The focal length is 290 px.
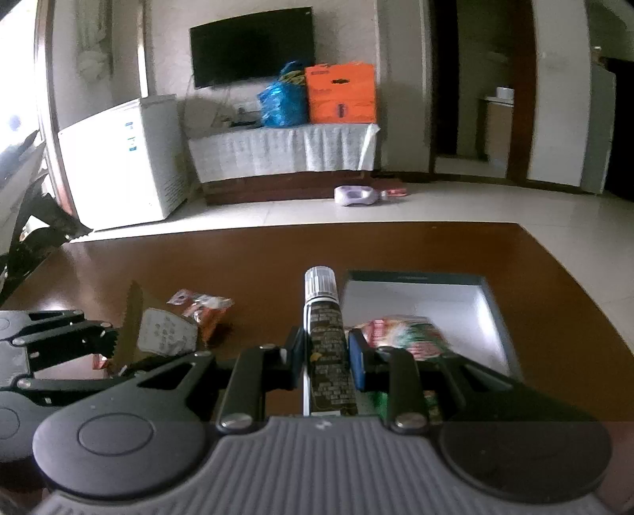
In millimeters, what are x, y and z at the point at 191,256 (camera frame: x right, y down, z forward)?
(-227, -11, 481)

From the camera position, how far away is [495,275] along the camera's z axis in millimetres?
391

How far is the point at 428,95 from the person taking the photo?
187.1cm

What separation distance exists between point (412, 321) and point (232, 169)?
188.9cm

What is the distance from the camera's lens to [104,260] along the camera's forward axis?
496mm

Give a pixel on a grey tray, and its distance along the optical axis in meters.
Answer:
[416, 275], 0.337 meters

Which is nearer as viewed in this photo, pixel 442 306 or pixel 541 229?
pixel 442 306

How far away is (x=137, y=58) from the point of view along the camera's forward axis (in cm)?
167.4

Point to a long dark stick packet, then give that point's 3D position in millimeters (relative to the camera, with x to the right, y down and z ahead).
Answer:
(326, 333), at (2, 33, 136)

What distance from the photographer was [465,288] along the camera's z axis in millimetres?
332

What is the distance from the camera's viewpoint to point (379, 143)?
2114 millimetres

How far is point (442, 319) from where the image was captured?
314 mm

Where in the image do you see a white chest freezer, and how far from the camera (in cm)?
(123, 158), 154.8 cm

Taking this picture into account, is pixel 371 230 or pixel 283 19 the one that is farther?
pixel 283 19

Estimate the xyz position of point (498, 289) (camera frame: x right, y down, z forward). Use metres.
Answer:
(0.249, 0.038, 0.363)

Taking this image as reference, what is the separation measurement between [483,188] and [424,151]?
1.991ft

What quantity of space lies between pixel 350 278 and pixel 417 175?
2146 mm

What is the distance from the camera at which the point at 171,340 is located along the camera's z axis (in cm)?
15.0

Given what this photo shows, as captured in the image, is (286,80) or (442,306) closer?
(442,306)

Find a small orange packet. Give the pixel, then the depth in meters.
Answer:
(206, 311), 0.325 meters

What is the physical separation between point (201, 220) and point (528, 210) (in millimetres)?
2338
